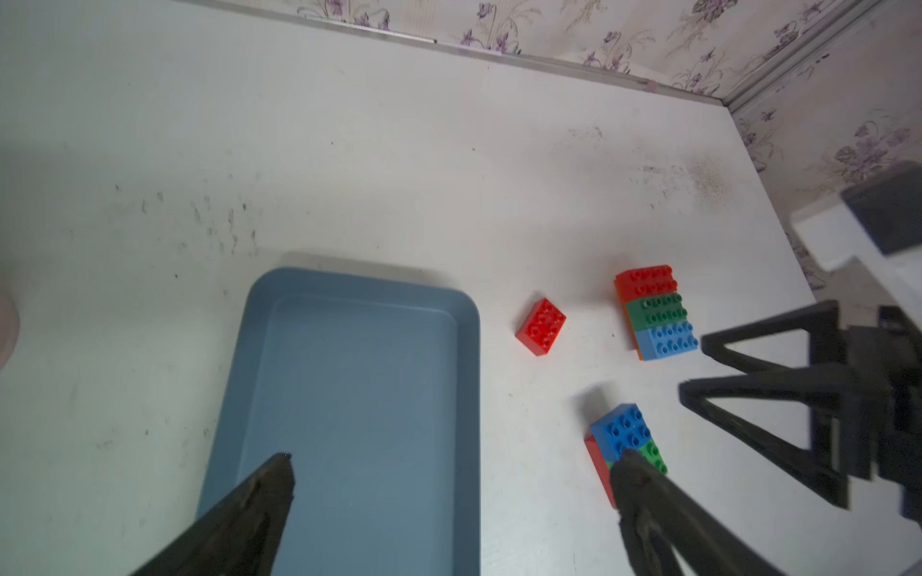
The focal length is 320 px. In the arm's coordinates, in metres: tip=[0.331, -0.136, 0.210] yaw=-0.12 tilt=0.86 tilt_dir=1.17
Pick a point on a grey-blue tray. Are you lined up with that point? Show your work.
Grey-blue tray: pixel (353, 382)
Going straight down, the gripper lands at: (386, 429)
Gap right in the image ≈ -0.030 m
Gap up in the image ≈ 0.036 m
Image right, in the arm's axes = (cos(yaw), sin(yaw)) = (cos(-0.12), sin(-0.12)) = (0.993, -0.120)
Image up, in the arm's axes = (-sin(yaw), cos(yaw)) = (0.120, 0.993)
Move = gap right × image right + gap up × image up = -0.030 × (0.993, -0.120) + 0.036 × (0.120, 0.993) = (-0.025, 0.039) m
New position = tip + move = (0.331, -0.136) + (-0.025, 0.039) = (0.306, -0.097) m
Length of the move = √((-0.025)² + 0.039²) = 0.046 m
Lined up (within 0.02 m)? 0.046 ≥ 0.02, so no
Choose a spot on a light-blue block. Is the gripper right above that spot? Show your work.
Light-blue block: pixel (664, 341)
Going straight down, the gripper lands at: (386, 429)
Gap right in the image ≈ 0.292 m
Gap up in the image ≈ 0.078 m
Image right, in the arm's axes = (cos(yaw), sin(yaw)) = (cos(-0.12), sin(-0.12)) = (0.993, -0.120)
Image up, in the arm's axes = (-sin(yaw), cos(yaw)) = (0.120, 0.993)
Move = gap right × image right + gap up × image up = 0.292 × (0.993, -0.120) + 0.078 × (0.120, 0.993) = (0.299, 0.042) m
New position = tip + move = (0.331, -0.136) + (0.299, 0.042) = (0.630, -0.094) m
Length of the move = √(0.299² + 0.042²) = 0.302 m
Lined up (within 0.02 m)? 0.302 ≥ 0.02, so no
